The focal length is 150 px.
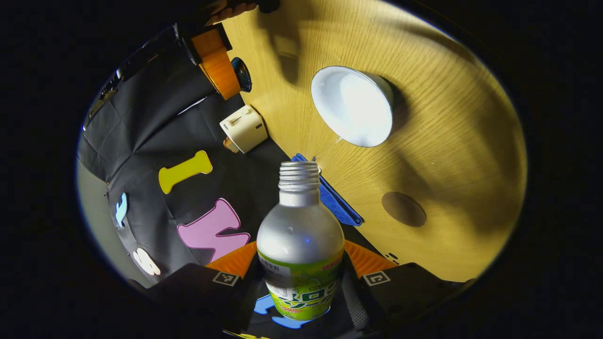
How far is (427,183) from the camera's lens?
5.88 inches

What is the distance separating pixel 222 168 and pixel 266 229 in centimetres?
61.5

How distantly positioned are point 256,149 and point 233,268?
0.65 m

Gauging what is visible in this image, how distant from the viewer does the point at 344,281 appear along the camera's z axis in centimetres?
7.2

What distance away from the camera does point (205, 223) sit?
48.6cm

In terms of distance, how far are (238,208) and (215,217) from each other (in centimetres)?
10.9

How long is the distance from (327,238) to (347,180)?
0.30m

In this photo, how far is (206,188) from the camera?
21.99 inches

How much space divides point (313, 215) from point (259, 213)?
533 mm

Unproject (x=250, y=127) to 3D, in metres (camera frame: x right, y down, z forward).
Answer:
(-0.206, -0.209, 0.572)

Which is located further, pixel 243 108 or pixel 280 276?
pixel 243 108

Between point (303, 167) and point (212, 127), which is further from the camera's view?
point (212, 127)

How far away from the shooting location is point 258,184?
0.62m

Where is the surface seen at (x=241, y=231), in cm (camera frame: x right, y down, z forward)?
(-22.7, 25.6, 50.5)

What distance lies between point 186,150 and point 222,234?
439mm

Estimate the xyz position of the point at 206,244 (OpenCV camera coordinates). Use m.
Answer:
(-0.373, 0.324, 0.447)

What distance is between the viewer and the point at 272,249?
0.250 ft

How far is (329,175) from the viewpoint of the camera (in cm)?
45.1

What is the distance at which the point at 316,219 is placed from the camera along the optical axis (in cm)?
8.4

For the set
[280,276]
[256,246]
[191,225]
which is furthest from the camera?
[191,225]

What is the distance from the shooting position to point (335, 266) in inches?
3.10

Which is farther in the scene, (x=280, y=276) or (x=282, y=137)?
(x=282, y=137)

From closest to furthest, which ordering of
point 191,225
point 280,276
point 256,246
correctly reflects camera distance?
point 280,276
point 256,246
point 191,225
